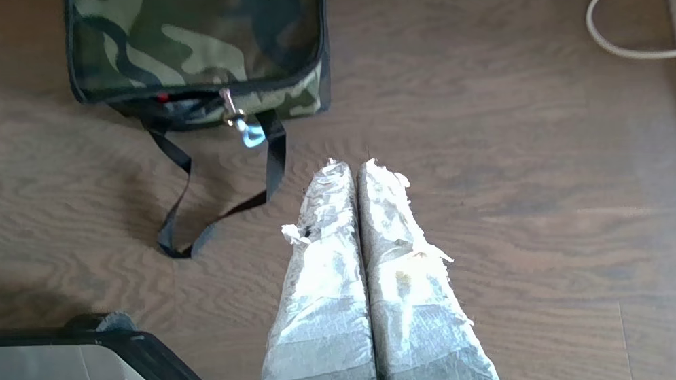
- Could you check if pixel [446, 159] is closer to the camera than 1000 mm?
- yep
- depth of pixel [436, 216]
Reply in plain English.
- From the lens, pixel [436, 216] is about 629 mm away.
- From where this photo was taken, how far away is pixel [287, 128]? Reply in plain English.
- Seen from the camera, pixel [287, 128] lies at a depth of 661 mm.
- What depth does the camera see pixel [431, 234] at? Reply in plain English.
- The range from the camera to pixel [431, 234] is 624 mm.
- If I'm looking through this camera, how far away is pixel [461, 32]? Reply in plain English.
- The camera is separated from pixel [461, 32] by 676 mm.
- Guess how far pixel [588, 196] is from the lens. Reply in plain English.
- From where the picture was taken, pixel [588, 196] is about 627 mm away.
